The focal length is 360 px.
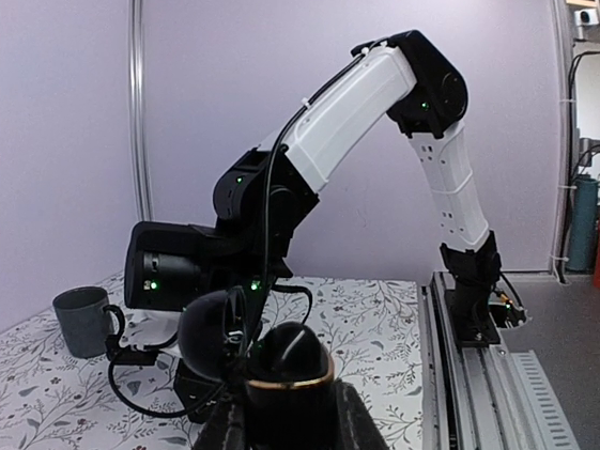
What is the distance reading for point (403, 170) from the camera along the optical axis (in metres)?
0.74

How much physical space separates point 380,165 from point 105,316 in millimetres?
598

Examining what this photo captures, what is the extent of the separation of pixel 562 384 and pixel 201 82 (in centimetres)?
91.5

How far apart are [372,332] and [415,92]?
0.36m

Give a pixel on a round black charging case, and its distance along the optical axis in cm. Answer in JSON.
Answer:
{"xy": [289, 403], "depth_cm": 7.2}

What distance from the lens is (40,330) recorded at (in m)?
0.53

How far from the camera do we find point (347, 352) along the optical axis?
49.6 cm

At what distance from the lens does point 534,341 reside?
1.495ft

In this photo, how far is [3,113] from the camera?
50.5 centimetres

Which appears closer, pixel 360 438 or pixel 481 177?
pixel 360 438

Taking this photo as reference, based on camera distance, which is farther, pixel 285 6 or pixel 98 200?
pixel 98 200

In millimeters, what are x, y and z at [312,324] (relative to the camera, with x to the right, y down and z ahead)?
(21, 163, 584)

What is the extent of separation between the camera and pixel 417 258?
0.78m

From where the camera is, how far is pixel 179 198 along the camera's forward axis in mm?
908

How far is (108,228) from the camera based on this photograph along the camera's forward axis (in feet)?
2.67

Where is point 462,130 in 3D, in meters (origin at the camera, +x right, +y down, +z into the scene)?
(0.204, -0.116, 0.416)

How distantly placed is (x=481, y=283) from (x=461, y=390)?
18.8cm

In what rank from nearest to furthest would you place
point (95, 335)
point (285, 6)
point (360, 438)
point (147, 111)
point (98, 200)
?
point (360, 438)
point (95, 335)
point (285, 6)
point (98, 200)
point (147, 111)

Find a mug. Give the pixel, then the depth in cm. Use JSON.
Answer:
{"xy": [83, 321], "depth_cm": 44.8}
